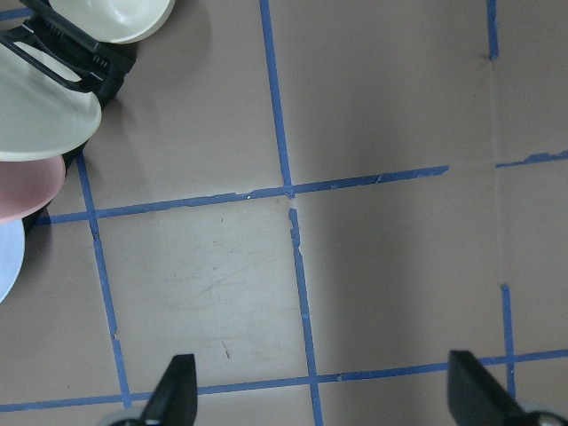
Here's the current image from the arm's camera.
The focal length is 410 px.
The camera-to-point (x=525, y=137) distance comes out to 463 mm.
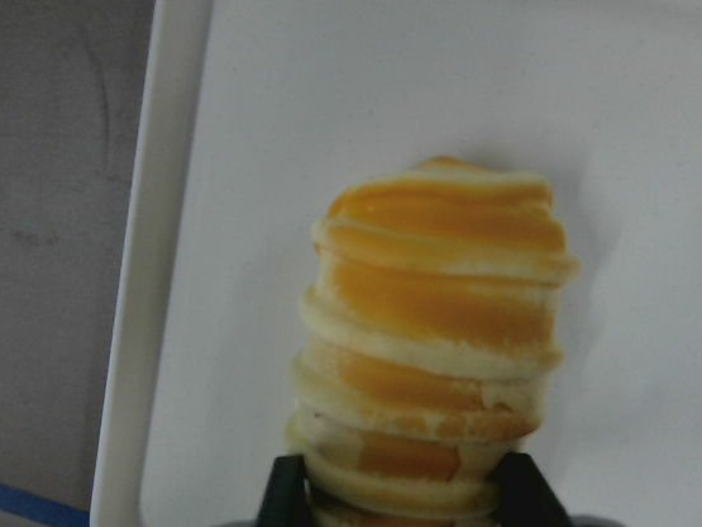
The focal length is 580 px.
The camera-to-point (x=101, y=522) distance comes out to 186 mm.
